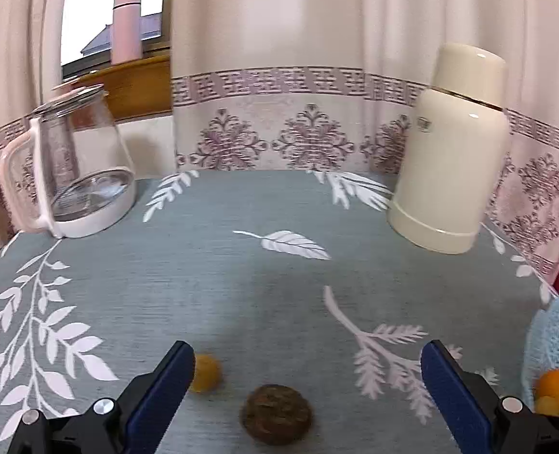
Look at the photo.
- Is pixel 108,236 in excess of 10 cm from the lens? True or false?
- True.
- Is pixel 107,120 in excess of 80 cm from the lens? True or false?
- False.
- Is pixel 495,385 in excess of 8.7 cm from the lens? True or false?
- True.
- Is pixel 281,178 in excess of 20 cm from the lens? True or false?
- True.
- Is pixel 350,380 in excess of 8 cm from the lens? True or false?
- True.
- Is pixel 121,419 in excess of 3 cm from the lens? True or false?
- True.
